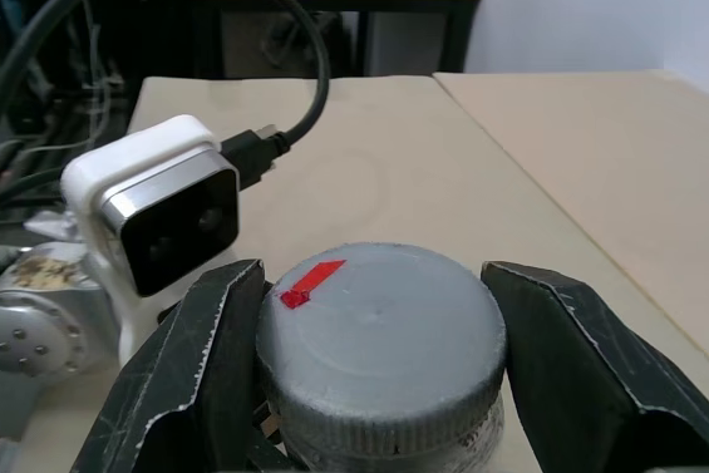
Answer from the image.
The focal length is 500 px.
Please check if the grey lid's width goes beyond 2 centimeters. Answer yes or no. Yes
